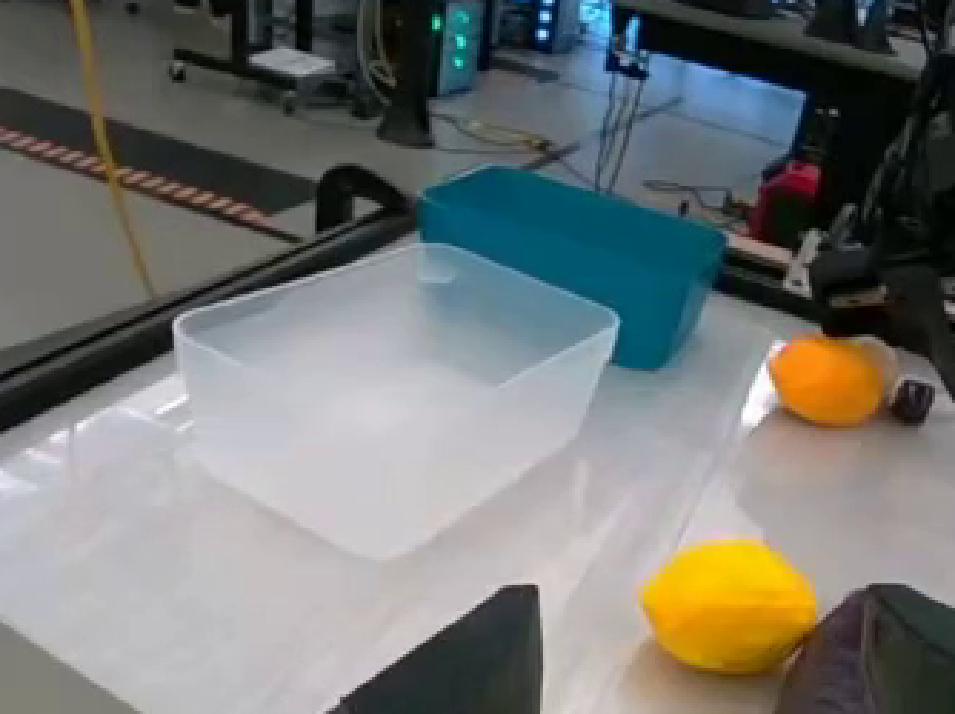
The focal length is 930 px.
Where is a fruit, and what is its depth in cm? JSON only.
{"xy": [730, 601], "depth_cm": 34.3}
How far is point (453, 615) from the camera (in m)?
0.364
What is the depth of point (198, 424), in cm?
39.5
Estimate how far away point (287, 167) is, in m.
3.372
